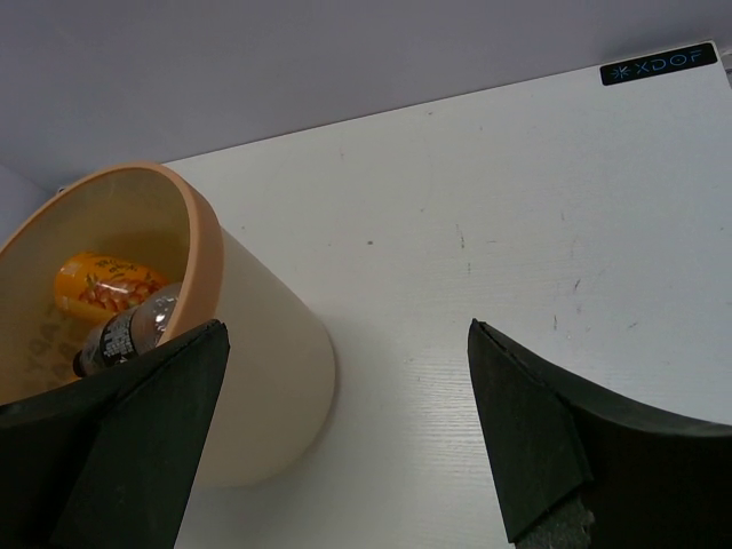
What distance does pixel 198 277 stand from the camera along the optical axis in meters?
0.270

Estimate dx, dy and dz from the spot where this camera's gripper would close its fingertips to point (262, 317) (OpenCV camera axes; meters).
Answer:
(-0.074, 0.011, 0.196)

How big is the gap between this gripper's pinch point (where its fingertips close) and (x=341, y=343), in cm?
35.2

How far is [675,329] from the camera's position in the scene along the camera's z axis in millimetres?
379

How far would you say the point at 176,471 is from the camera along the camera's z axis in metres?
0.111

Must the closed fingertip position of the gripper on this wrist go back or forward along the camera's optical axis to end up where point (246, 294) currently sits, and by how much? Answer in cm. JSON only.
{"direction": "forward", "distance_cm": 17.7}

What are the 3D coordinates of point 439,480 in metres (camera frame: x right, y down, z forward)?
(0.065, 0.178, 0.397)

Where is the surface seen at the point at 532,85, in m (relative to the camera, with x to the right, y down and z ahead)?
(0.208, -0.246, 0.557)

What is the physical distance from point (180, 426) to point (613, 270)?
1.379 feet

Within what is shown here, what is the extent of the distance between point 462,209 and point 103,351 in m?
0.382

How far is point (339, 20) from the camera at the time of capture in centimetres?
52.3

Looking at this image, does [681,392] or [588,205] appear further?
[588,205]

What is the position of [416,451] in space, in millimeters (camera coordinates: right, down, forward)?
(47, 158, 415)

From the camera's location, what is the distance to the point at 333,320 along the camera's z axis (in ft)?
1.688

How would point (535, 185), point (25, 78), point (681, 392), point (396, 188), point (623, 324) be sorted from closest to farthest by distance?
point (681, 392)
point (623, 324)
point (535, 185)
point (396, 188)
point (25, 78)

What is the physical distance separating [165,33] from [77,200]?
310 millimetres

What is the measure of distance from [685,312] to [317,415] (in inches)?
13.51

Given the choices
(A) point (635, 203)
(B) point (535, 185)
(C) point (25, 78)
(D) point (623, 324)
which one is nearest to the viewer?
(D) point (623, 324)

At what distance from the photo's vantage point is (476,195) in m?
0.517

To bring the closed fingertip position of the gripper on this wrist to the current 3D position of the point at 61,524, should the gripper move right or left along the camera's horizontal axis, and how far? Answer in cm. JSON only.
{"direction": "left", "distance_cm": 4.3}

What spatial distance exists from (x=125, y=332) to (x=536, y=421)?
0.295 m

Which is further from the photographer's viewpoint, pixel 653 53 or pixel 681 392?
pixel 653 53

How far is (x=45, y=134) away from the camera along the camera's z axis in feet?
2.508

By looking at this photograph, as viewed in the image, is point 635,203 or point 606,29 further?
point 606,29

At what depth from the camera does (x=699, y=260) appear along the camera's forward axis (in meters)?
0.397

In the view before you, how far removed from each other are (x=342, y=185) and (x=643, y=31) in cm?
38.8

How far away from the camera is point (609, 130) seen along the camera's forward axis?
488mm
